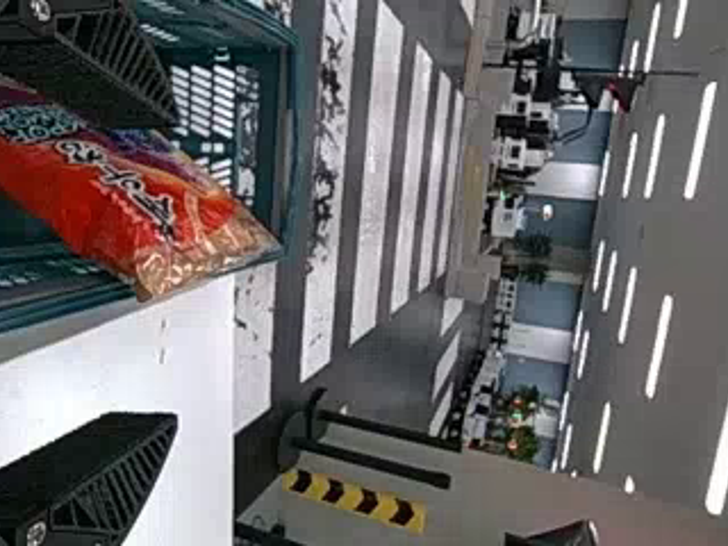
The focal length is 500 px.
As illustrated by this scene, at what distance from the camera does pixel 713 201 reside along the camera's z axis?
473.5cm

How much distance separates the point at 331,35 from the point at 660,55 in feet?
25.551

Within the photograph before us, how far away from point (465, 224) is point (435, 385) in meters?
2.324

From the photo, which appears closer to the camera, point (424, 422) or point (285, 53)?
point (285, 53)

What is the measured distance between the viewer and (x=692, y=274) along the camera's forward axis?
4.999 meters

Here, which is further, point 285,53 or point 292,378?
point 292,378

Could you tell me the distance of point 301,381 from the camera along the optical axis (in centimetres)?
273.5

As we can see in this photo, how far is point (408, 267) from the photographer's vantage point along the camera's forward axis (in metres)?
4.629

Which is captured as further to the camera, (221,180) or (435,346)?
(435,346)

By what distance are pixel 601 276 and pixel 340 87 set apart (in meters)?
9.798

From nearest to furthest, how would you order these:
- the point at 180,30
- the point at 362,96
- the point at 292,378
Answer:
the point at 180,30 → the point at 292,378 → the point at 362,96

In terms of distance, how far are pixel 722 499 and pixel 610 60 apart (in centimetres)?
1154.4

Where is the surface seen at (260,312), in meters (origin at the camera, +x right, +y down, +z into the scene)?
(-0.466, 0.179, 2.225)

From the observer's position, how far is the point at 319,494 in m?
2.587

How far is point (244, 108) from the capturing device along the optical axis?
0.458 meters

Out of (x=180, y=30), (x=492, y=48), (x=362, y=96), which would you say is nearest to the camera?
(x=180, y=30)

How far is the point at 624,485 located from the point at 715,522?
13.782 feet

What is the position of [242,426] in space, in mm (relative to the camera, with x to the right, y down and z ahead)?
(-545, 689, 2211)

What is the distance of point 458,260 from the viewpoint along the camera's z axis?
6626 millimetres

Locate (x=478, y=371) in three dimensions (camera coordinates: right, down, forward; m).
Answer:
(2.543, 2.193, 10.929)

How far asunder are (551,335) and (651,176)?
6850 millimetres

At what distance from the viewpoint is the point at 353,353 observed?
3.490m

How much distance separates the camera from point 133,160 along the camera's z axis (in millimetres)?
324
